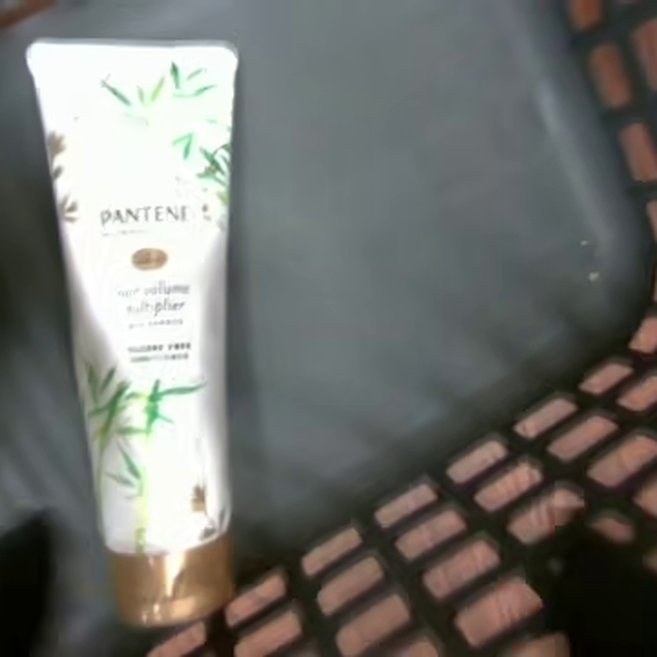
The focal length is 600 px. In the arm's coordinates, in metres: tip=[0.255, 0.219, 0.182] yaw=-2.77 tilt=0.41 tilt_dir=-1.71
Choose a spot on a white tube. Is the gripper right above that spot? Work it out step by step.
White tube: pixel (137, 311)
Going straight down, the gripper lands at: (218, 387)
Error right in the picture ≈ -0.029 m
Error up in the picture ≈ 0.028 m
Picture right, in the arm's axes = (cos(yaw), sin(yaw)) = (cos(-2.77), sin(-2.77)) = (-0.932, -0.363)
Picture up, in the arm's axes = (-sin(yaw), cos(yaw)) = (0.363, -0.932)
Move = error right × picture right + error up × picture up = -0.029 × (-0.932, -0.363) + 0.028 × (0.363, -0.932) = (0.037, -0.016) m
Target = tip + move = (0.255, 0.219) + (0.037, -0.016) = (0.292, 0.203) m
Length of the move = √(0.037² + (-0.016)²) = 0.040 m
Lined up (within 0.02 m)? 0.040 ≥ 0.02, so no
